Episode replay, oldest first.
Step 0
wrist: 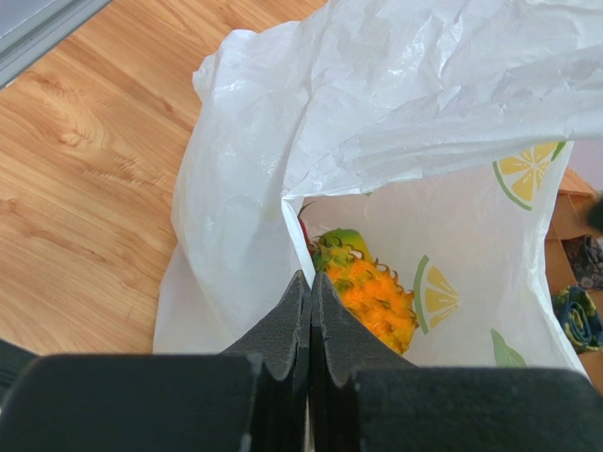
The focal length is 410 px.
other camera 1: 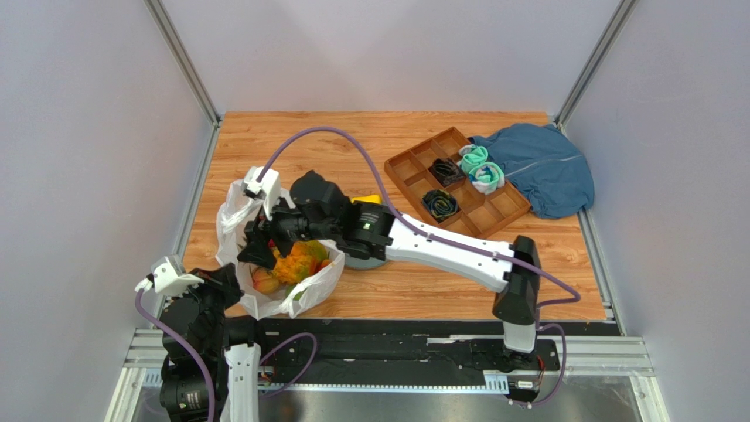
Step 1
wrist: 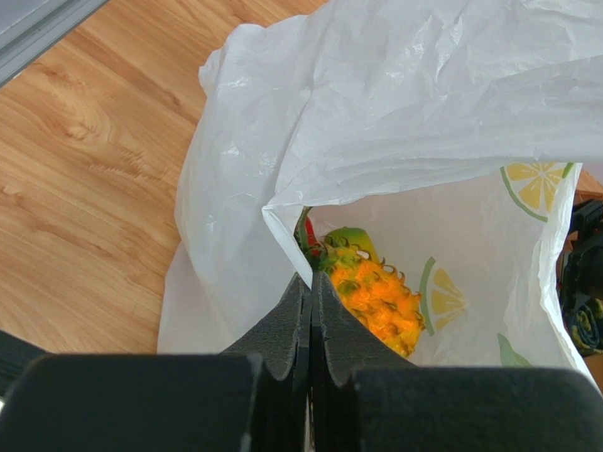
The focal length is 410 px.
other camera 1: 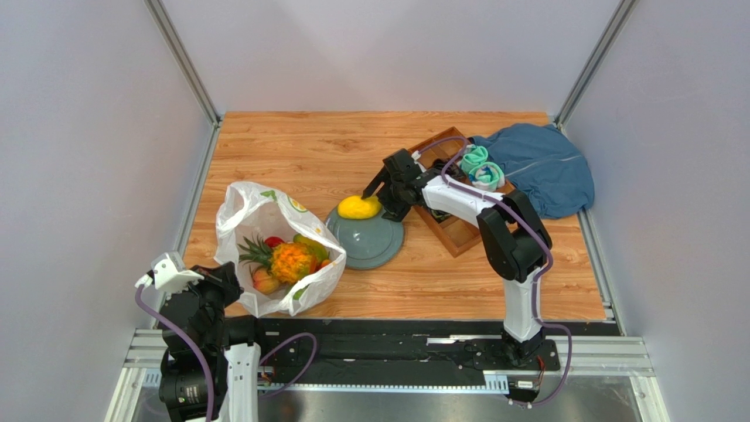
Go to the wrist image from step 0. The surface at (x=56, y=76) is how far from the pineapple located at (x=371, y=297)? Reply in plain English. About 353 mm.
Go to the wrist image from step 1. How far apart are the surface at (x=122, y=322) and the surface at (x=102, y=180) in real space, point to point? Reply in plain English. Around 127 mm, point to point.
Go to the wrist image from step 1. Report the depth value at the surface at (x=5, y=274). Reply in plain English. Around 308 mm.
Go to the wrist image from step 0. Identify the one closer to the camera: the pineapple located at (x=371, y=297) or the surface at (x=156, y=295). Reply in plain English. The pineapple located at (x=371, y=297) is nearer the lens.
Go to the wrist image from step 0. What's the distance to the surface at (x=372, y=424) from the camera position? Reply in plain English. About 31 mm.
